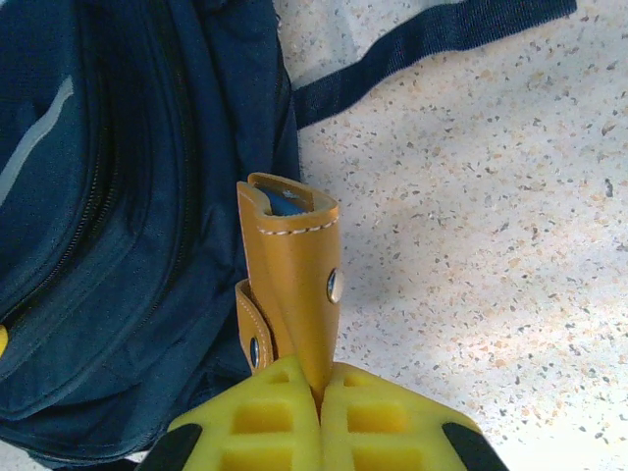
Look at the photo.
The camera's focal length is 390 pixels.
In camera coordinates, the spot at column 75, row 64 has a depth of 15.0 cm.
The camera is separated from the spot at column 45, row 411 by 21.0 cm.
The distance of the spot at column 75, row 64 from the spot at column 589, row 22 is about 21.2 cm.
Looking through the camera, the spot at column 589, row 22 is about 16.0 cm away.
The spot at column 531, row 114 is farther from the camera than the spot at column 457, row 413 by 10.5 cm.
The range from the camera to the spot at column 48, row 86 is 16.8 cm.
